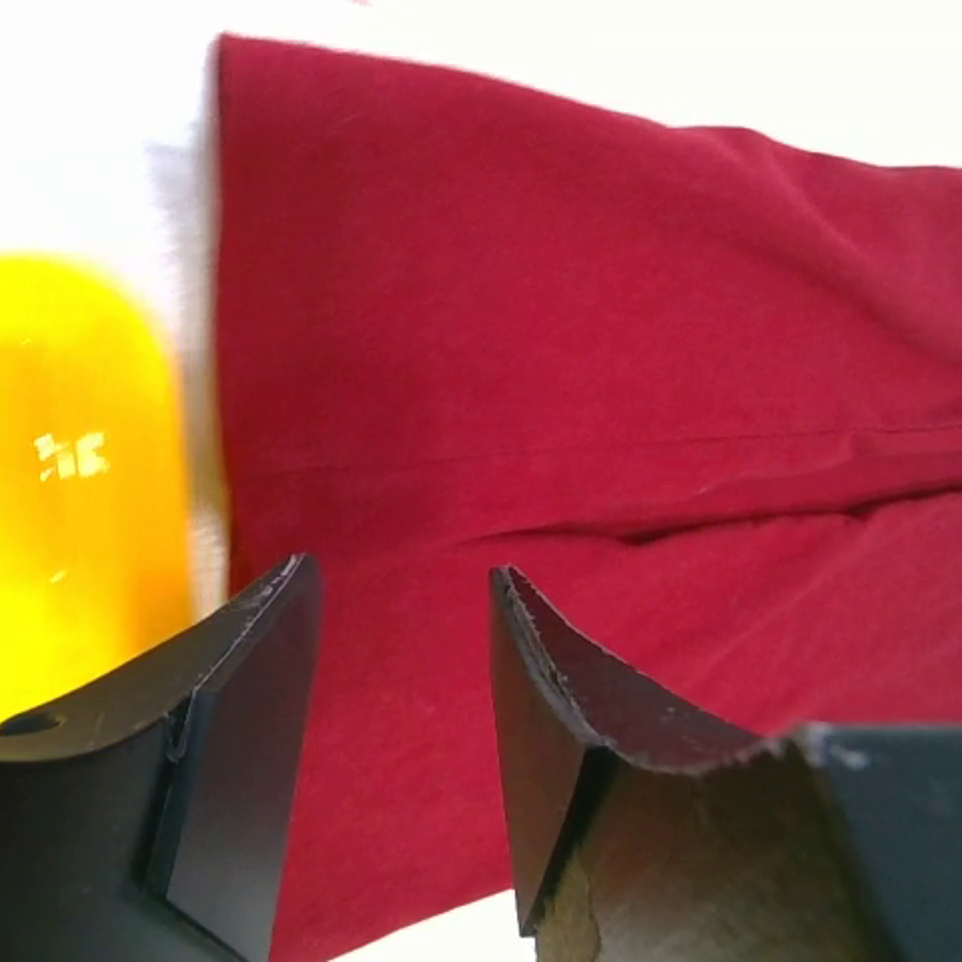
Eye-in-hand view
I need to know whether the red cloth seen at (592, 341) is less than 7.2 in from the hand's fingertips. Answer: Yes
